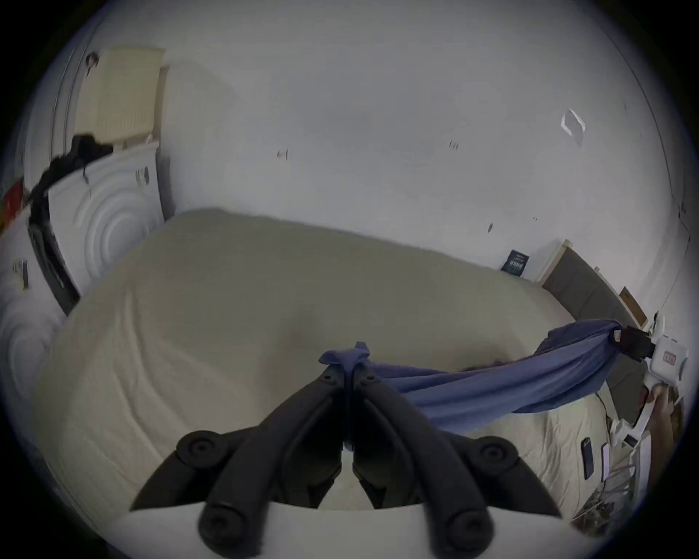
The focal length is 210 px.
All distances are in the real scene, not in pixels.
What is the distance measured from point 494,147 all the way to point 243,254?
1026 millimetres

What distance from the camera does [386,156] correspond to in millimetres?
682

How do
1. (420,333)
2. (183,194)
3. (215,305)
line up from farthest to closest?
1. (183,194)
2. (420,333)
3. (215,305)

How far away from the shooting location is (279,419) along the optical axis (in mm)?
61

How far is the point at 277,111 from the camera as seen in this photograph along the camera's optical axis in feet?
1.887

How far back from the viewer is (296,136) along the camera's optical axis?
641mm

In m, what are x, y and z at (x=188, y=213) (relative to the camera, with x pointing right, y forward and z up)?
(-0.693, 0.681, 0.288)

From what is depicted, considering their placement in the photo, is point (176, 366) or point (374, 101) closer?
point (176, 366)

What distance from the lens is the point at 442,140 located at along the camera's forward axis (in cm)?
62.0

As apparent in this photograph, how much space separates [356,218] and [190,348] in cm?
73.8

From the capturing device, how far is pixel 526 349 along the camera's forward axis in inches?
18.41

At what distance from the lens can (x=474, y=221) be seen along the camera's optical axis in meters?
0.811

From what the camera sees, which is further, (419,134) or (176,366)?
(419,134)

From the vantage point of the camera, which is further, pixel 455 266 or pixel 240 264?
pixel 455 266

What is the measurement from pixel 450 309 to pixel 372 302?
0.795ft

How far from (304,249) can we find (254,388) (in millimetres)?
454

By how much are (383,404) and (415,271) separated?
2.130 feet

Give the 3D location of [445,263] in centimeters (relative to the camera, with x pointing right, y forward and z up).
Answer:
(39.3, 79.4, 7.1)

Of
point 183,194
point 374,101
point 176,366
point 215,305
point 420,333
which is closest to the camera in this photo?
point 176,366

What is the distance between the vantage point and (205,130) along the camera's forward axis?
1.911 ft

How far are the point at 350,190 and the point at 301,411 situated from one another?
0.811 meters

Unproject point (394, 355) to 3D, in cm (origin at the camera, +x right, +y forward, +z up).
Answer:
(8.9, 39.3, -15.0)

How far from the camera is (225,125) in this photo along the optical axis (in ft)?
1.919
